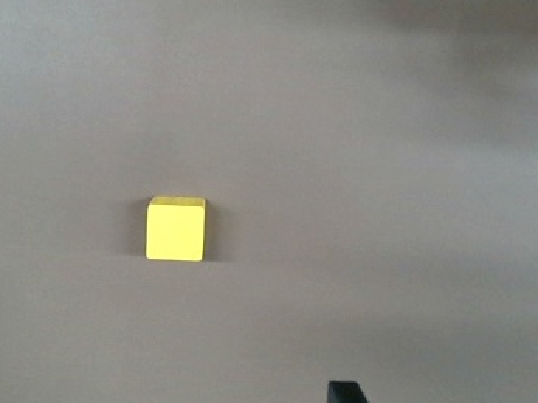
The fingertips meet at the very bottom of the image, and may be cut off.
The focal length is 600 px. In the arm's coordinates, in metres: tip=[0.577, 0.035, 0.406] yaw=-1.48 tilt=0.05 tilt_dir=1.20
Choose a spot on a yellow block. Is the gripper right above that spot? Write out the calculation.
Yellow block: pixel (177, 217)
Going straight down, the gripper lands at: (199, 207)
Error right in the picture ≈ -0.019 m
Error up in the picture ≈ -0.008 m
Picture right, in the arm's axes = (cos(yaw), sin(yaw)) = (cos(-1.48), sin(-1.48)) = (0.091, -0.996)
Picture up, in the arm's axes = (-sin(yaw), cos(yaw)) = (0.996, 0.091)
Move = error right * picture right + error up * picture up = -0.019 * (0.091, -0.996) + (-0.008) * (0.996, 0.091) = (-0.010, 0.018) m
Goal = tip + move = (0.577, 0.035) + (-0.010, 0.018) = (0.567, 0.053) m
Distance to move = sqrt((-0.010)^2 + 0.018^2) = 0.021 m
Lined up (within 0.02 m)? 0.021 >= 0.02, so no
